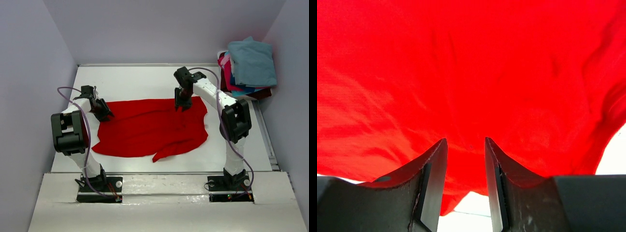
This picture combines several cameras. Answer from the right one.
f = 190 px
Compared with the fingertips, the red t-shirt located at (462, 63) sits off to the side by 0.4 centimeters left.
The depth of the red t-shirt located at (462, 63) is 18.1 centimeters.
